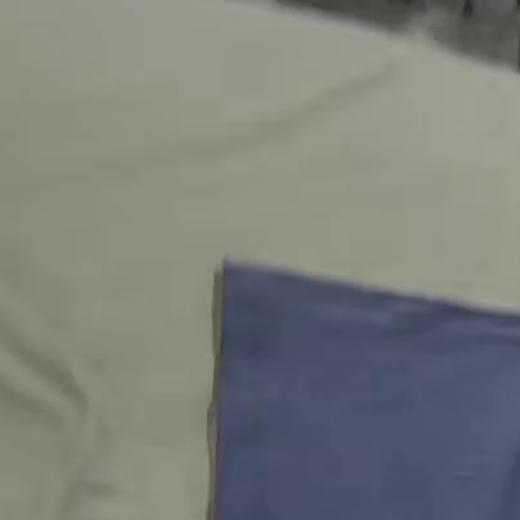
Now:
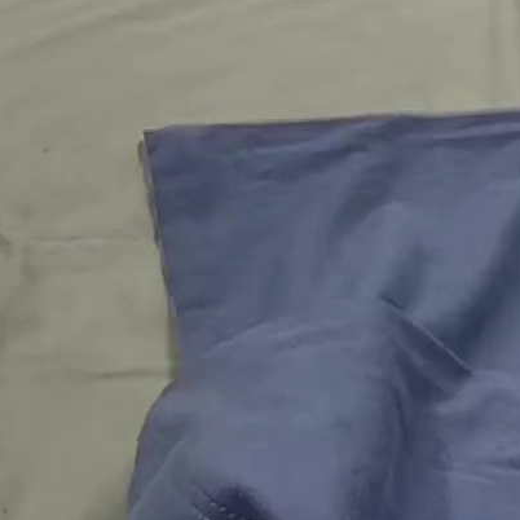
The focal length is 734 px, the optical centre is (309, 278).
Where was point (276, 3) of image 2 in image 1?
[334, 158]
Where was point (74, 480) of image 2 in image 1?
out of view
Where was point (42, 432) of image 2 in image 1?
out of view
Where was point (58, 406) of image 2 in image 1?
out of view
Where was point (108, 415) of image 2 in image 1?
out of view
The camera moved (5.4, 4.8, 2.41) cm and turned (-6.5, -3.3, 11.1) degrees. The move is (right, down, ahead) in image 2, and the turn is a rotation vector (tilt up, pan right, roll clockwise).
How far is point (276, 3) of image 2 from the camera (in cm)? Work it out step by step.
Same point in image 1: (334, 158)
Lens distortion: too large to triangulate
Depth ≈ 54.9 cm
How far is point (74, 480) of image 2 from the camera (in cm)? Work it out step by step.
Same point in image 1: out of view, so can't triangulate
Depth ≈ 21.9 cm
